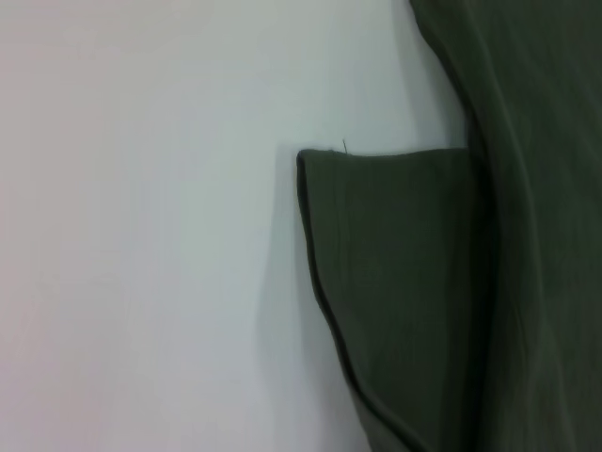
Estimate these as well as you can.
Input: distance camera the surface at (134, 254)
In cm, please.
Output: Estimated at 19.1 centimetres.
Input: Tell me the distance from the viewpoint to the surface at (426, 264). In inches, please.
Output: Approximately 9.1 inches.
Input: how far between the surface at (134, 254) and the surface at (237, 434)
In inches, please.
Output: Somewhere around 2.7 inches.
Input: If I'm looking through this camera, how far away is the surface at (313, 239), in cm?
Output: About 21.7 centimetres.
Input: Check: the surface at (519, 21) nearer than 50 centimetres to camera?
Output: Yes
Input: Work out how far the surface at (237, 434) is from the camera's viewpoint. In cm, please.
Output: About 18.6 centimetres.
